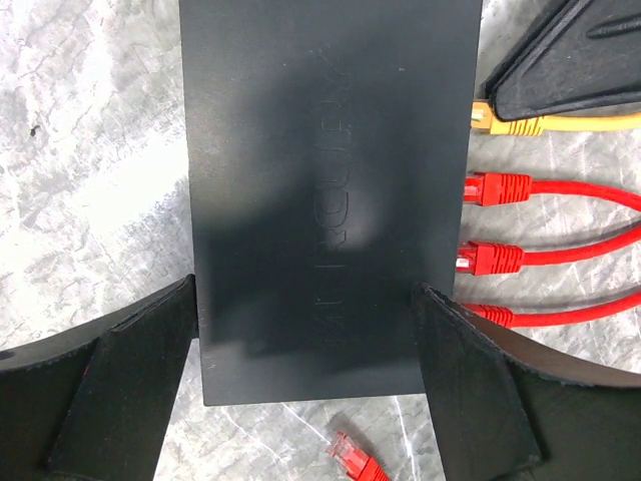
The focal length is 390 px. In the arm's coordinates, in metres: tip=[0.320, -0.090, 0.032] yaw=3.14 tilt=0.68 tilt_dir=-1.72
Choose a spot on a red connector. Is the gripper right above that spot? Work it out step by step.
Red connector: pixel (362, 466)
Spot straight below the gripper: (303, 289)
Offset right in the image ≈ 0.030 m
Offset up in the image ≈ -0.097 m
Image right, in the arm's axes = (cos(yaw), sin(yaw)) = (cos(3.14), sin(3.14)) = (-1.000, 0.002)
Image up, in the arm's axes = (-sin(yaw), cos(yaw)) = (-0.002, -1.000)
Move = offset right × image right + offset up × image up = 0.030 × (-1.000, 0.002) + (-0.097) × (-0.002, -1.000) = (-0.030, 0.097) m
New position = tip + move = (0.320, -0.090) + (-0.030, 0.097) = (0.290, 0.007) m
Length of the move = √((-0.030)² + 0.097²) = 0.102 m
Lined up (within 0.02 m)? 0.102 ≥ 0.02, so no
